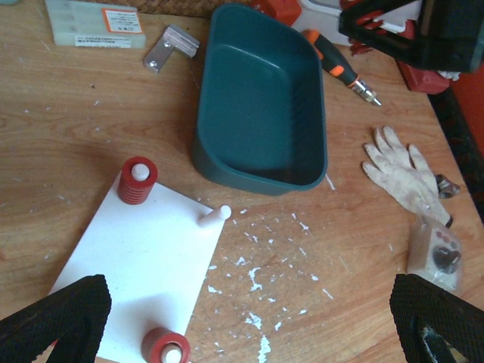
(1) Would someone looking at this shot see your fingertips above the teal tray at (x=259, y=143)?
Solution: Nope.
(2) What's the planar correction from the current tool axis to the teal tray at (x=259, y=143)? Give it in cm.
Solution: Right: 1.3 centimeters and down: 5.0 centimeters.
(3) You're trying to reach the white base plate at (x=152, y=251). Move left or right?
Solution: Left.
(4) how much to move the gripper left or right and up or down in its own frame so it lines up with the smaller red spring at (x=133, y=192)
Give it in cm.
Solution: Left: 10.1 centimeters and down: 4.4 centimeters.
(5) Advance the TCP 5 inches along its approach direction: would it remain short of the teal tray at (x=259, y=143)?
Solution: Yep.
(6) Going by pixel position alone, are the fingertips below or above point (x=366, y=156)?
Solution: Below.
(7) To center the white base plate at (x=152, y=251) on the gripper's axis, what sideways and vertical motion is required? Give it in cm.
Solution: Left: 9.3 centimeters and down: 10.8 centimeters.
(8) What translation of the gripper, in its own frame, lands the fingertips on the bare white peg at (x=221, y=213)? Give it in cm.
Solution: Left: 2.6 centimeters, down: 6.6 centimeters and forward: 15.7 centimeters.
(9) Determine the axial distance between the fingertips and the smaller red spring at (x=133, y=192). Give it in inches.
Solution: 6.1 inches.
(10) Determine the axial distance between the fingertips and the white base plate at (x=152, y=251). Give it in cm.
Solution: 15.5 centimeters.
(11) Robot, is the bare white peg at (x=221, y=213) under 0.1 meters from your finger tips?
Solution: Nope.
